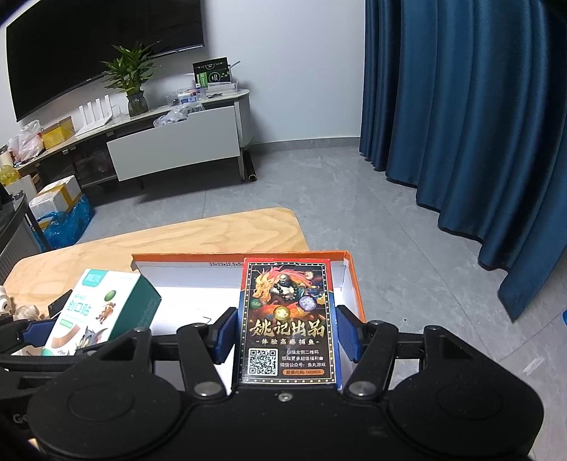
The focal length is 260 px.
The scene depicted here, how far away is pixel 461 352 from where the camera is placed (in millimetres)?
68

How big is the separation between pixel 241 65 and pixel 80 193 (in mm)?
1133

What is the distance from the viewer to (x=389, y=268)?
82.8 centimetres

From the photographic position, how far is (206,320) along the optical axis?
246mm

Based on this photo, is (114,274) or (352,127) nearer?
(114,274)

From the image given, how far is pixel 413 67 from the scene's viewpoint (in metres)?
0.869

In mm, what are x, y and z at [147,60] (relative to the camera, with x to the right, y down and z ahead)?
(-718, -978, 968)

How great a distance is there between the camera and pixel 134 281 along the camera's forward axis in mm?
148

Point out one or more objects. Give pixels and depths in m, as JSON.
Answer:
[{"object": "orange tray", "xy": [349, 280], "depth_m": 0.231}, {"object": "card pack", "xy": [288, 319], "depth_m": 0.131}]

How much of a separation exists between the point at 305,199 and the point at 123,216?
91.4cm

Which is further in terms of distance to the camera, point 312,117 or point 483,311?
point 312,117

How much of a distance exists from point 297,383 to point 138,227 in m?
1.191

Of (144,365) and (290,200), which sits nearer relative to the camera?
(144,365)

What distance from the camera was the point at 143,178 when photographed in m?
1.426

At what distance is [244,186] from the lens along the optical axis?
4.237ft

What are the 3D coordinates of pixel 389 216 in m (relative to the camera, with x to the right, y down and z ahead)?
(0.435, -0.137, 1.048)

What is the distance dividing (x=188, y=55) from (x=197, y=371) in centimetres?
160.7

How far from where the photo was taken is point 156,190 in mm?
1328
